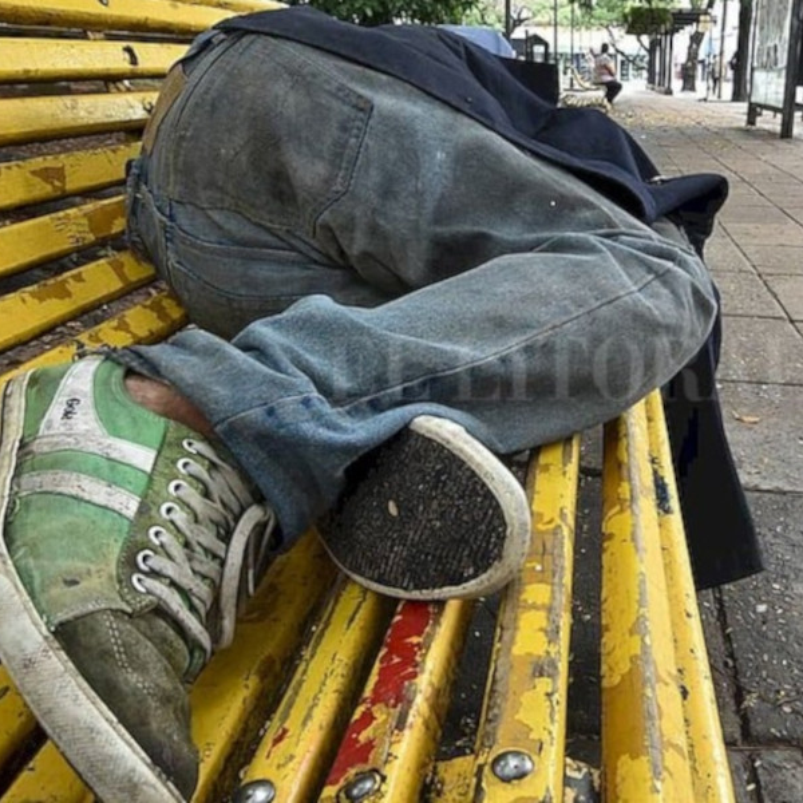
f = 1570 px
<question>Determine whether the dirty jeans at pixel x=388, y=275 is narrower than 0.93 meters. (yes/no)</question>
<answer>yes</answer>
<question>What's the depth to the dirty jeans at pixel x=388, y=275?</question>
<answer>1.47 meters</answer>
